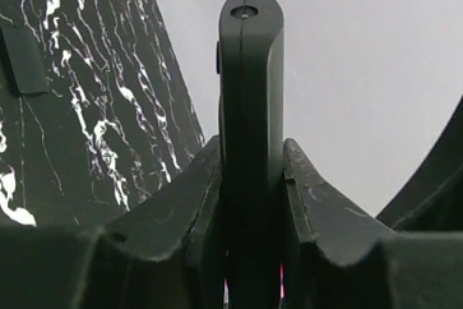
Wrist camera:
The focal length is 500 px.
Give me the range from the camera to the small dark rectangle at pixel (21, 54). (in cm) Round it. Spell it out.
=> forty-one centimetres
